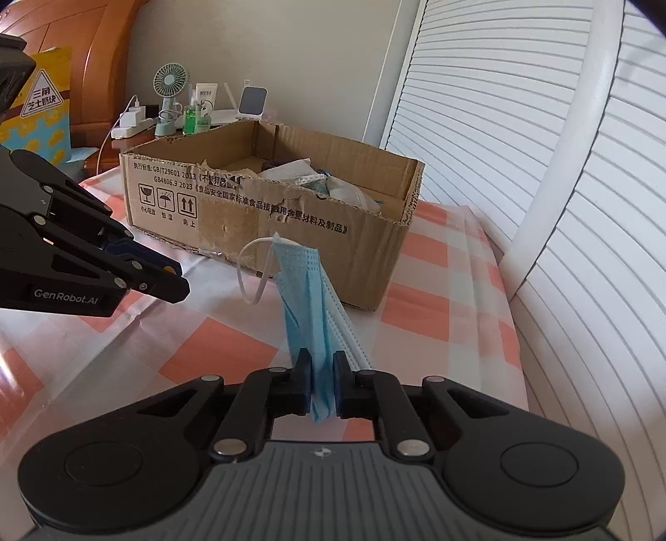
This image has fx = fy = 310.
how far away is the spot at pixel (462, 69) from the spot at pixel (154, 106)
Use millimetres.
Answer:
roughly 863 millimetres
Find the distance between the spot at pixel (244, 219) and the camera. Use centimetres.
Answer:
I'd estimate 21.6 centimetres.
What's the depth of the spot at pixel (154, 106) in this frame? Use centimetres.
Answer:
Depth: 74.1 centimetres.
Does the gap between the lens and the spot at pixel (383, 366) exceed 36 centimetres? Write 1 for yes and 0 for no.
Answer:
0
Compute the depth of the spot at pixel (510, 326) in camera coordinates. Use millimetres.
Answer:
Depth: 255 millimetres.
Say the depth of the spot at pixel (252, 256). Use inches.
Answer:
That's 9.2 inches.
